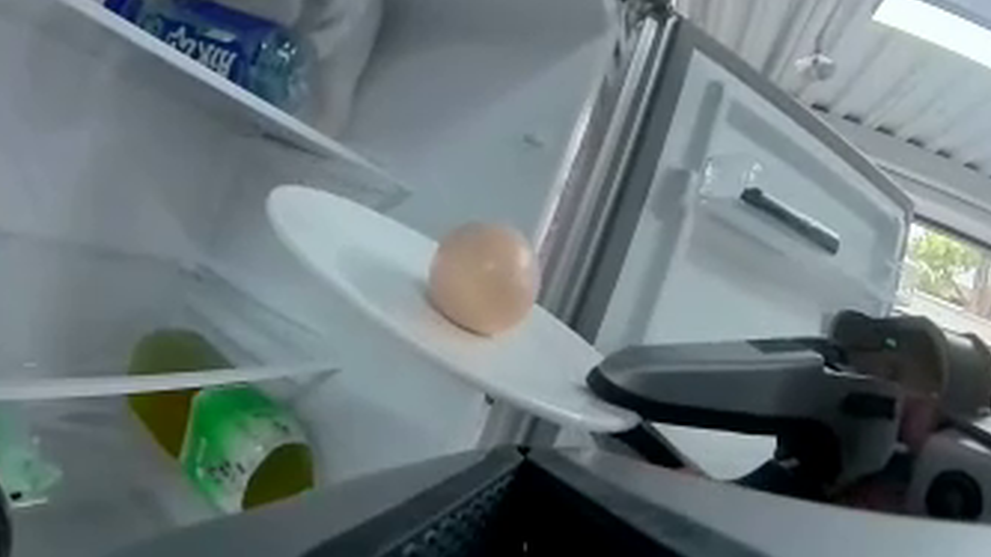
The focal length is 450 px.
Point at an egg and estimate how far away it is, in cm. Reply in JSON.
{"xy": [483, 278], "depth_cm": 15.3}
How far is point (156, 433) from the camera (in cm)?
37.6
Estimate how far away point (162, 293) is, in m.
0.464
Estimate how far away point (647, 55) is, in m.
0.427
